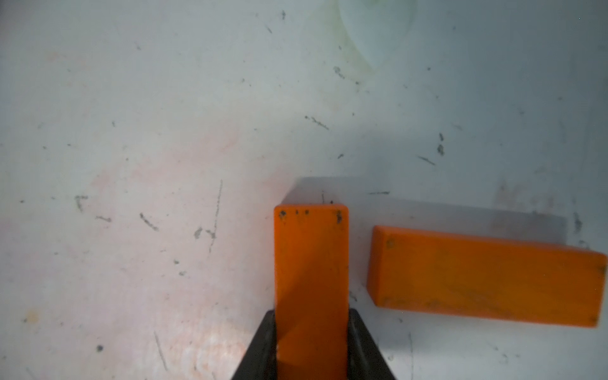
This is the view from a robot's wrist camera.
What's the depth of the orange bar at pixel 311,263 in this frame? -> 75 millimeters
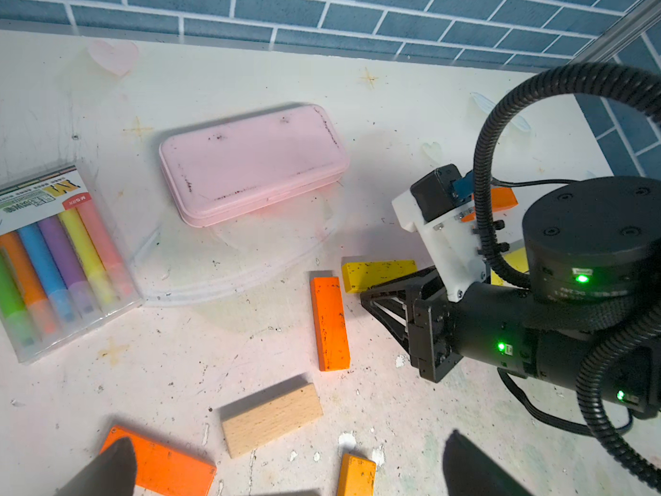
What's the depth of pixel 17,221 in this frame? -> 235 millimeters
